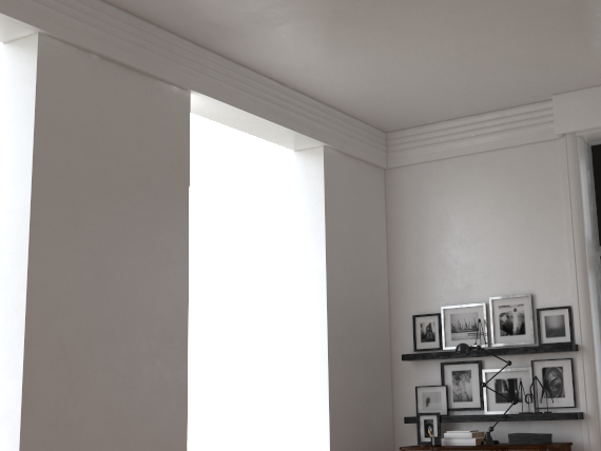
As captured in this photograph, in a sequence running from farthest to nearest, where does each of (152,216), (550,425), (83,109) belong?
(550,425) → (152,216) → (83,109)

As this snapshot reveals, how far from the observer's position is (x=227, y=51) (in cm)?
659

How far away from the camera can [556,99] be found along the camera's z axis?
7531 mm

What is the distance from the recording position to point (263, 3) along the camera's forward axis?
5.82m

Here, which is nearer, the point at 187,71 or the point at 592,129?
the point at 187,71

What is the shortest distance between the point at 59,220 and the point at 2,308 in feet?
1.84

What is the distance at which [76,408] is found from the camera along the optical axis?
5290 mm

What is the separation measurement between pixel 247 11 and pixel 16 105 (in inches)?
60.1

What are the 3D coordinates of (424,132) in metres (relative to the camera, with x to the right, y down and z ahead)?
(1.11, -0.84, 8.34)

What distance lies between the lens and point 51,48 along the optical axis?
5.46 meters

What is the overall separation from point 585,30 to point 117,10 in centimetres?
309

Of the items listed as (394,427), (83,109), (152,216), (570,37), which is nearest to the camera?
(83,109)

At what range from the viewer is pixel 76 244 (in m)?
5.43

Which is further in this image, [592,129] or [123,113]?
[592,129]

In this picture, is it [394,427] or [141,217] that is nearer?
[141,217]

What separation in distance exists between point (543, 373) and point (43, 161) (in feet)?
13.9

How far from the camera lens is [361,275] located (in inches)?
314

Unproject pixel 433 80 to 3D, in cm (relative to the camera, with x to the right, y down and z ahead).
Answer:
(104, -113, 721)

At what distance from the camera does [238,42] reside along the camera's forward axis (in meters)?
6.44

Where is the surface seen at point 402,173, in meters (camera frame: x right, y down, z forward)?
(0.92, -0.47, 8.44)

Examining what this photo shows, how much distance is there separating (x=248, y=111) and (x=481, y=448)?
9.93ft

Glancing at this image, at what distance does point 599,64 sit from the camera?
6884mm

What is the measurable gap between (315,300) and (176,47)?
7.85 feet
